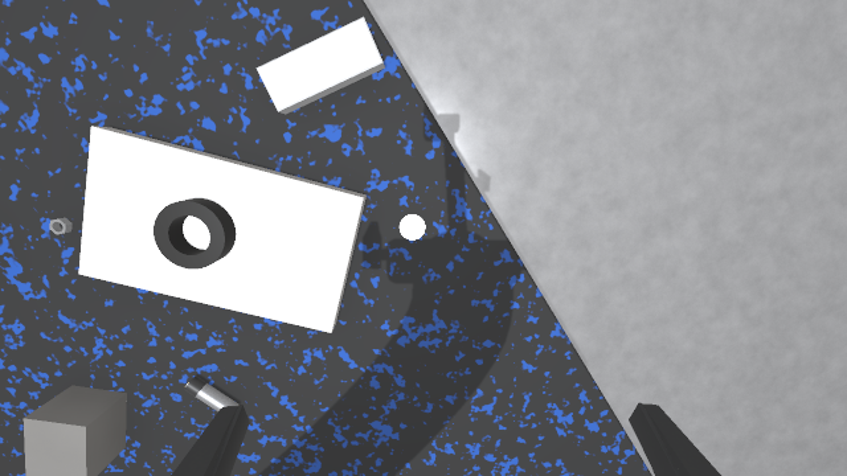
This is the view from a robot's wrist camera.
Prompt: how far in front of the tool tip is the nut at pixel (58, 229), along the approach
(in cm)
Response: The nut at pixel (58, 229): 22.4 cm.

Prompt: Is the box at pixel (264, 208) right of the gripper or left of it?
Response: Should be left.

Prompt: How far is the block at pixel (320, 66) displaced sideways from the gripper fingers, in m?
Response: Roughly 0.078 m left.

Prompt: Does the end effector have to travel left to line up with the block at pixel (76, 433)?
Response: yes

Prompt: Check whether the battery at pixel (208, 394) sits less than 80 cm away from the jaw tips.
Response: yes

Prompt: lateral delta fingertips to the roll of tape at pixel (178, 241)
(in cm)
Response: It's 19.8 cm left.

